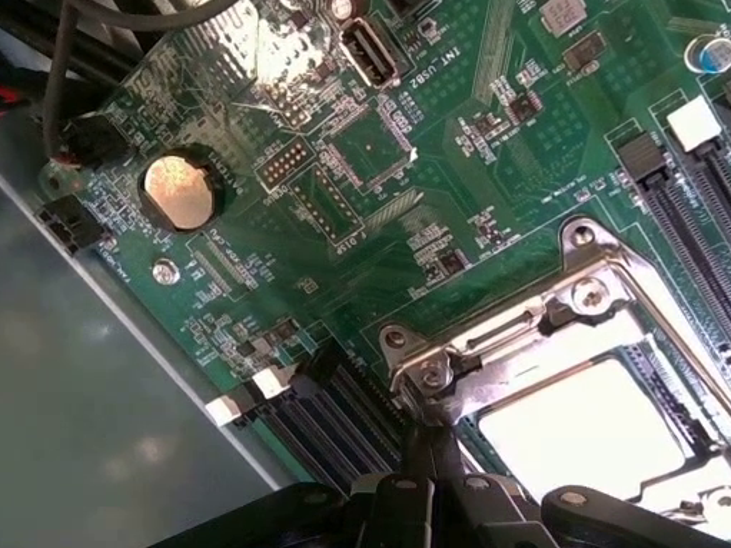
depth of the cpu cover located at [538, 328] (cm): 13.7
estimated depth of the coin battery located at [182, 192] (cm): 14.8
front-most of the green motherboard located at [495, 106], point [40, 219]: green motherboard located at [495, 106]
more remote of point [273, 112] and point [133, 289]: point [133, 289]
point [524, 409] depth (from camera) (cm): 14.5
